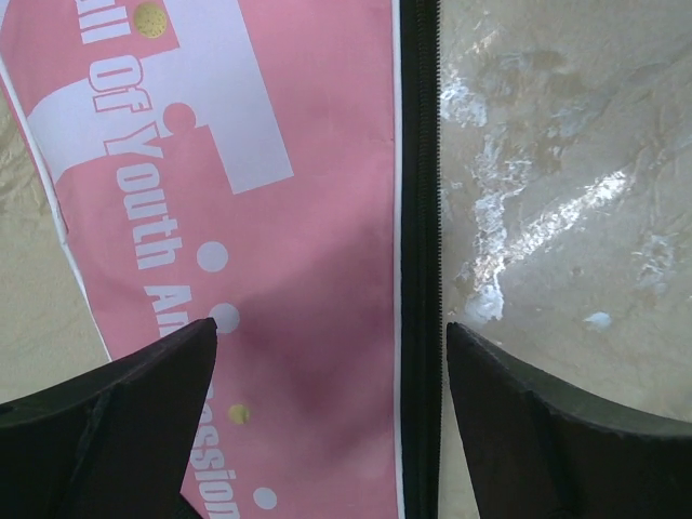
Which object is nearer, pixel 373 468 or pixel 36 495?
pixel 36 495

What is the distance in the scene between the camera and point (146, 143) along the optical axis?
157 mm

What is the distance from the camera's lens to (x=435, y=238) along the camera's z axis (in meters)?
0.172

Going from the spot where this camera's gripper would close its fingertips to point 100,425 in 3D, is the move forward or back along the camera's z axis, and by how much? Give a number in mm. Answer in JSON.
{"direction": "back", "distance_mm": 68}

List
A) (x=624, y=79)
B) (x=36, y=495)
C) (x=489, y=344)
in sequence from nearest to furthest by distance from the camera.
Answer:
1. (x=36, y=495)
2. (x=489, y=344)
3. (x=624, y=79)

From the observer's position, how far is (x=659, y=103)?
15.8 centimetres

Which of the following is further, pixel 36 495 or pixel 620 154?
pixel 620 154

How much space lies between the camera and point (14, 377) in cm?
21.0

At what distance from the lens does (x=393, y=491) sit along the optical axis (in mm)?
182

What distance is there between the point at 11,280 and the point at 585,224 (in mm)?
262

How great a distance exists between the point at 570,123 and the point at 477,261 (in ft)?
0.209

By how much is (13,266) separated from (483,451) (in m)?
0.222

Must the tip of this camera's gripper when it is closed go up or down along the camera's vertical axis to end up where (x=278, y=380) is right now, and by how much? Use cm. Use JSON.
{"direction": "down", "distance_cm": 2.3}

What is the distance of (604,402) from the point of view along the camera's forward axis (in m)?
0.083

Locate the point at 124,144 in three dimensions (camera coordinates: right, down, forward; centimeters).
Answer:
(-8.5, -4.4, 15.6)

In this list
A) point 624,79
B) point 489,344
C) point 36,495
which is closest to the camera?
point 36,495

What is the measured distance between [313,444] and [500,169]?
0.446ft

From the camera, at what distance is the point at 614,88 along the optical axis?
0.158 meters

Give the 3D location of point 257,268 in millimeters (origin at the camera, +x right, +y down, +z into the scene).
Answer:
(-37, 2, 165)

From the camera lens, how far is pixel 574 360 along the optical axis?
17.7 cm

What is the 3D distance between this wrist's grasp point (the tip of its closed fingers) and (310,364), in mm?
28

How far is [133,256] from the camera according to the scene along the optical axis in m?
0.164

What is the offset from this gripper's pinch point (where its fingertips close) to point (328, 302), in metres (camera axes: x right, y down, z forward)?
(-0.002, -0.009, 0.018)

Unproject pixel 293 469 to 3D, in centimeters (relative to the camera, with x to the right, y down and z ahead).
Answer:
(-2.5, 8.6, 17.5)

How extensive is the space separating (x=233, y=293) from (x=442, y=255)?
0.087 m

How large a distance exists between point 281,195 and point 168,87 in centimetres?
5.7
